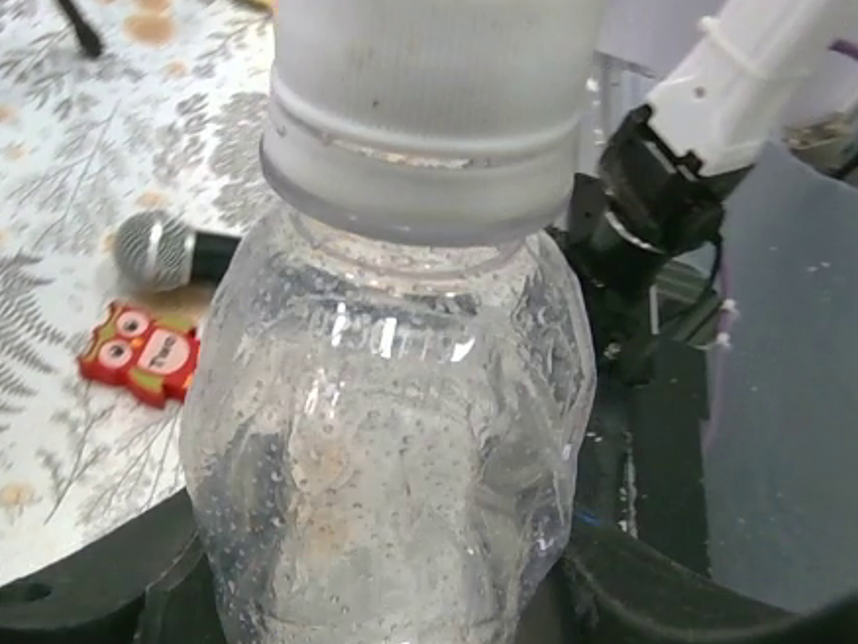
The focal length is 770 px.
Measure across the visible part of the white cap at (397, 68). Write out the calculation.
Real size ~ 2.7 cm
Opposite edges: (275, 58), (584, 84)
Size in the image = sqrt((584 - 275)**2 + (84 - 58)**2) = 310 px
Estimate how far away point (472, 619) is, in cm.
8.5
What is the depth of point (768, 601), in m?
0.48
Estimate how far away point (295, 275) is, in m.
0.08
